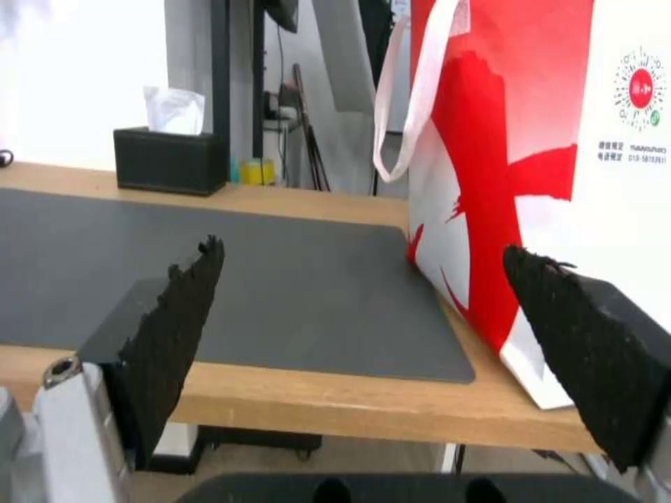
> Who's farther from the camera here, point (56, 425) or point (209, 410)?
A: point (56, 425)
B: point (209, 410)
B
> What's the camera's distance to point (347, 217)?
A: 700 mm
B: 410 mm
A
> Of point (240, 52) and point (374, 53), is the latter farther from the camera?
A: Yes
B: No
A
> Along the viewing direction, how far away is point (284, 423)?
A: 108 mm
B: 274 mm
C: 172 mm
B
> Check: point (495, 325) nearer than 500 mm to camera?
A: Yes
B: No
A
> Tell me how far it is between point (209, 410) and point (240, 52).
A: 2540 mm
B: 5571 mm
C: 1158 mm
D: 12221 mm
C
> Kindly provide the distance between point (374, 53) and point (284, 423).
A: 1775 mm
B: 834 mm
A
